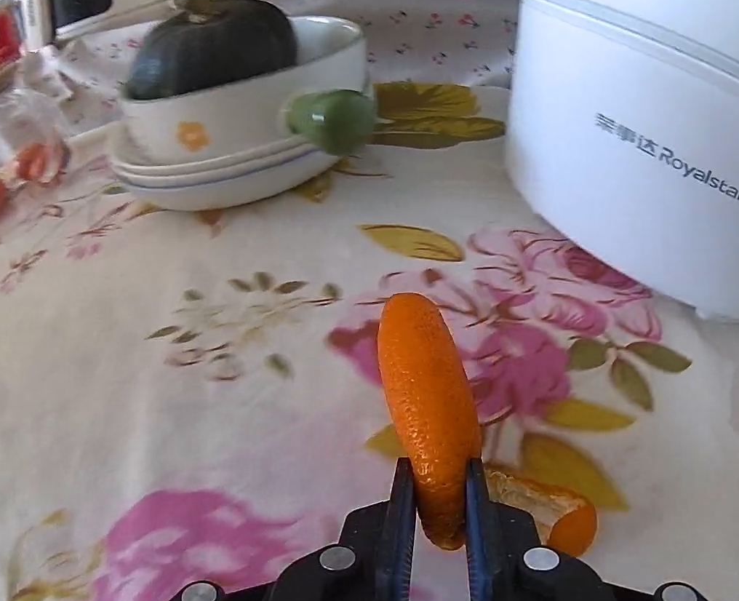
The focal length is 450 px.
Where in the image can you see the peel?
[552,507]

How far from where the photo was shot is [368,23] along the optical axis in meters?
0.339

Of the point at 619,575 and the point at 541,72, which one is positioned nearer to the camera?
the point at 619,575

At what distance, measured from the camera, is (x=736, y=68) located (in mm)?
97

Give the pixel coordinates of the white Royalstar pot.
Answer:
[719, 105]

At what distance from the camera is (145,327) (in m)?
0.196

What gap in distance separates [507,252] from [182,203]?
0.578ft

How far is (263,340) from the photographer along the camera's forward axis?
18.4 centimetres

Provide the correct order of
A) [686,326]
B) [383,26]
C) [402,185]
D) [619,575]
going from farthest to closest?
[383,26], [402,185], [686,326], [619,575]

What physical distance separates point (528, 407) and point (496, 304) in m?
0.052

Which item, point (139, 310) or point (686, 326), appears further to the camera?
point (139, 310)

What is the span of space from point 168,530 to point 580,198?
8.39 inches

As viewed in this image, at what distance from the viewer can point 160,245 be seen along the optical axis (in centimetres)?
23.8

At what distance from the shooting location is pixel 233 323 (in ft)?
0.629

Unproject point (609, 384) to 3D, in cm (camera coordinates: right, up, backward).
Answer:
(9.4, -3.2, -15.7)

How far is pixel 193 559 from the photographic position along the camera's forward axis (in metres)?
0.122

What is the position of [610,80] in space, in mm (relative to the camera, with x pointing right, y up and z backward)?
(88, 90, -141)

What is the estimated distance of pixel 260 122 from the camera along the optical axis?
0.682ft

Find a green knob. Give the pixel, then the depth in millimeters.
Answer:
[334, 117], 181 millimeters

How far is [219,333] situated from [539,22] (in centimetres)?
20.0
